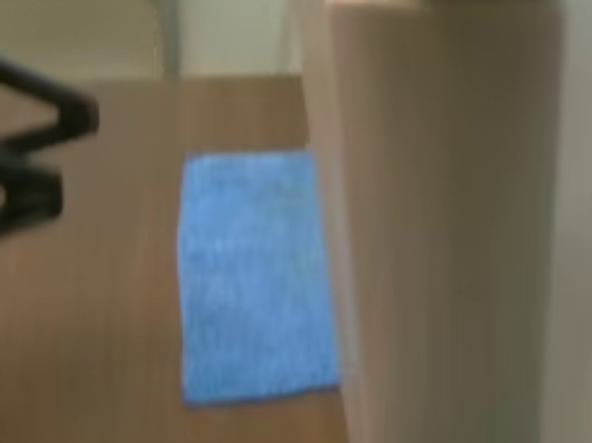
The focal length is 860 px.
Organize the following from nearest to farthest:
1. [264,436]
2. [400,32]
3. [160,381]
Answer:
[400,32] → [264,436] → [160,381]

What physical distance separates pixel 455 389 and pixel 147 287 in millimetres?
497

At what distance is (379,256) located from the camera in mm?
61

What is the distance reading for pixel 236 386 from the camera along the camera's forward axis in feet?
1.511

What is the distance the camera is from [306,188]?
2.155 feet

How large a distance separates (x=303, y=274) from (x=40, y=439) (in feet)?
0.595

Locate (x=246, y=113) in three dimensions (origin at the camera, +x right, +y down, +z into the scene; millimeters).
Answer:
(-41, -99, 801)

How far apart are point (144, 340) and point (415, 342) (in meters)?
0.454

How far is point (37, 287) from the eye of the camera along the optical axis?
556 mm

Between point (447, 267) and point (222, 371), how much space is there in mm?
422

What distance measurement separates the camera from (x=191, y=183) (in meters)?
0.671

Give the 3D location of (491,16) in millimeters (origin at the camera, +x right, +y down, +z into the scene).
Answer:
(12, -12, 49)

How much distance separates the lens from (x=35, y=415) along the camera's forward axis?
1.485 ft

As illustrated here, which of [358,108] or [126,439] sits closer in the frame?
[358,108]

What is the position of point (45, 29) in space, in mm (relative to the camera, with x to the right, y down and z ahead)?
(-395, -313, 1485)

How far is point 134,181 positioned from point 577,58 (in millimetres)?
647

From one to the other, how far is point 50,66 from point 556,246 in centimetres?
153.4

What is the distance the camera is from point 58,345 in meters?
0.504

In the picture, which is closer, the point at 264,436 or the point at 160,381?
the point at 264,436

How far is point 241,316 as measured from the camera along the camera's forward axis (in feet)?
1.693

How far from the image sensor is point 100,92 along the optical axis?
85.3 centimetres

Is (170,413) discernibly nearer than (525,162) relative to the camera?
No

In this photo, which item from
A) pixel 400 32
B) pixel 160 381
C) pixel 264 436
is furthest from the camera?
pixel 160 381
